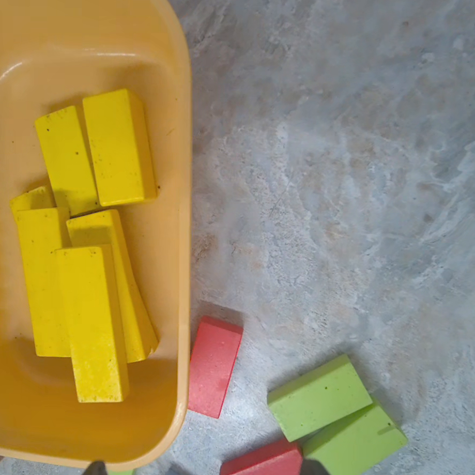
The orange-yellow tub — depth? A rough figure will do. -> 9 in
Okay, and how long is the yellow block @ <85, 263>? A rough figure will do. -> 3 in
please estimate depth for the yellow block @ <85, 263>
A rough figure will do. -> 8 in
